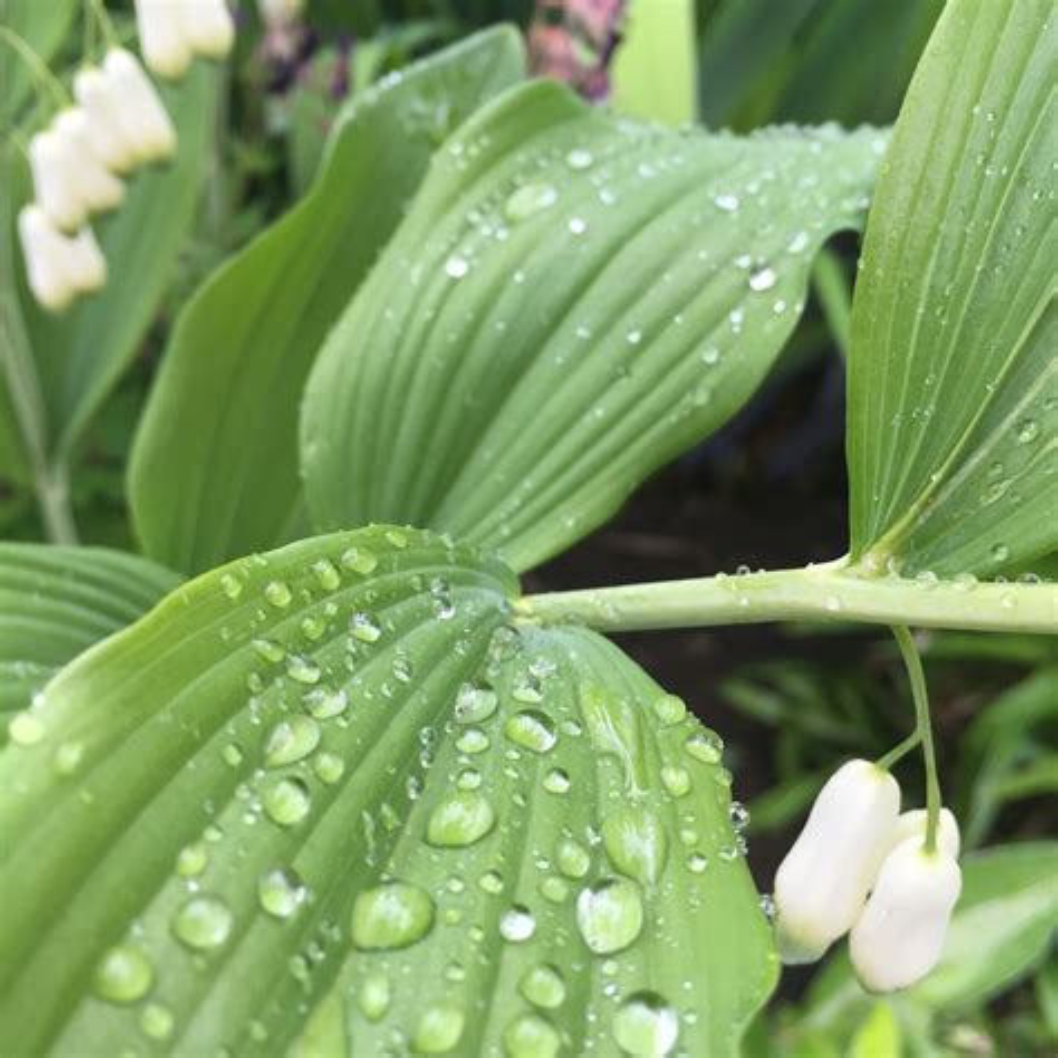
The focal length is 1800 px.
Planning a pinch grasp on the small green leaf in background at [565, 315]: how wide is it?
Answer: 0.048 m
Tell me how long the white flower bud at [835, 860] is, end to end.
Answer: 0.019 m
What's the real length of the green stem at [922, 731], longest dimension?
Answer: 0.020 m
